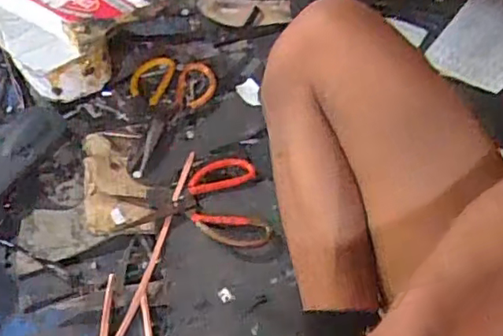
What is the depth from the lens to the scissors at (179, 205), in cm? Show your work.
Edge pixels: (113, 224), (272, 236)
Physical size parallel to the image plane: about 19.8 cm
Apparent size = sqrt((272 - 113)^2 + (236 - 224)^2) = 159 px
Focal length: about 590 px
Distance from the camera = focal length * physical size / apparent size = 590 * 19.8 / 159 = 73.5 cm
